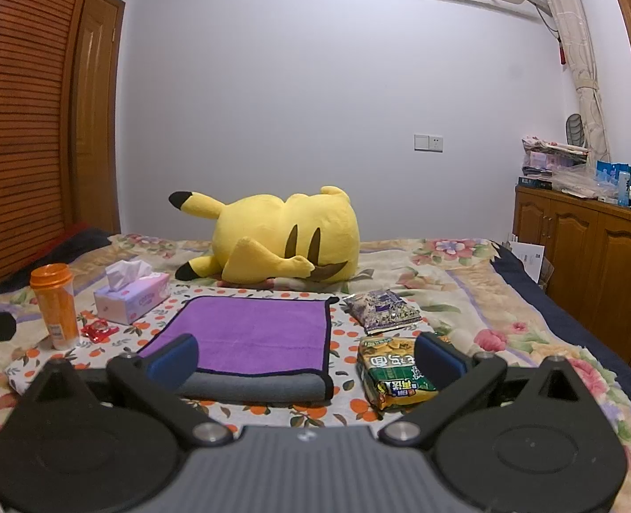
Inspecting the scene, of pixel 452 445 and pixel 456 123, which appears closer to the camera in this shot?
pixel 452 445

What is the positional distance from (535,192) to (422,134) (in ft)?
2.411

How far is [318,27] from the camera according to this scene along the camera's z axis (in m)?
1.600

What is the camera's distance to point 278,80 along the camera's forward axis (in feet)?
5.595

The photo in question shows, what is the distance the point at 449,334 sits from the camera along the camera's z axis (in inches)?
22.06

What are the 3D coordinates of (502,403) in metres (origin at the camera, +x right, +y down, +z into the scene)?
(0.056, 0.044, 0.079)

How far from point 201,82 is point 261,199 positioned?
138.4 cm

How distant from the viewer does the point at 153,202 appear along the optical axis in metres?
1.949

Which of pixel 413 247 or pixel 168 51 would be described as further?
pixel 168 51

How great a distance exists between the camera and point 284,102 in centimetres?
173.9

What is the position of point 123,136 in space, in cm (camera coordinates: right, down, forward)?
(-129.7, -81.8, 184.0)

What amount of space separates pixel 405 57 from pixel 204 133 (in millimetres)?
1293

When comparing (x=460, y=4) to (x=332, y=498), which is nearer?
(x=332, y=498)

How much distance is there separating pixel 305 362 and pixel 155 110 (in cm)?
199.5

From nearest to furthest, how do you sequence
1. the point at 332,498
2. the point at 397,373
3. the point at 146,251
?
the point at 332,498 < the point at 397,373 < the point at 146,251

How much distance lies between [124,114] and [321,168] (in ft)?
4.629

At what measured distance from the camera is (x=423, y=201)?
183.0 centimetres

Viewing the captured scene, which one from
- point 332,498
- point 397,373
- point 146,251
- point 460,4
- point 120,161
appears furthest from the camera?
point 120,161

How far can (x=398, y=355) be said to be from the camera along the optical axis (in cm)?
41.6

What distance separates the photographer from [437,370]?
0.106 m

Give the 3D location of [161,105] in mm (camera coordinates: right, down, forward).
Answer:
(-985, -972, 1775)

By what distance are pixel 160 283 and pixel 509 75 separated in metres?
2.165

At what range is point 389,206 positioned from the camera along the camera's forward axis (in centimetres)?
185.3
